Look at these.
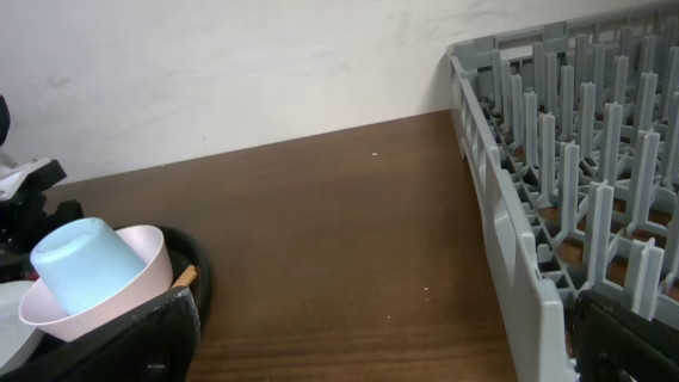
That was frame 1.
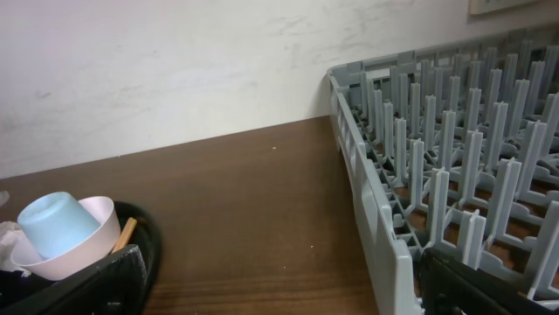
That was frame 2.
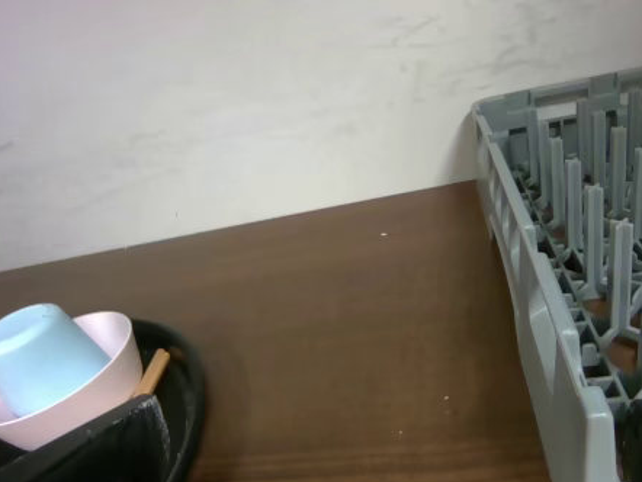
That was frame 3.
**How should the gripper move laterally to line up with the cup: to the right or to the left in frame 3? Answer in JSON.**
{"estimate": "left"}

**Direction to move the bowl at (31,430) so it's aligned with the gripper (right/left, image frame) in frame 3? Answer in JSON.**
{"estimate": "right"}

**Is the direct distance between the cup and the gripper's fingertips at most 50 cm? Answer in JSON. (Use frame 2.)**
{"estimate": true}

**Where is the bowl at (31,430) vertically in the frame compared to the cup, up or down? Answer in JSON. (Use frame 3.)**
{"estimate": "down"}

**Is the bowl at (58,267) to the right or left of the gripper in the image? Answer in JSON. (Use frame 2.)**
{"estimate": "left"}

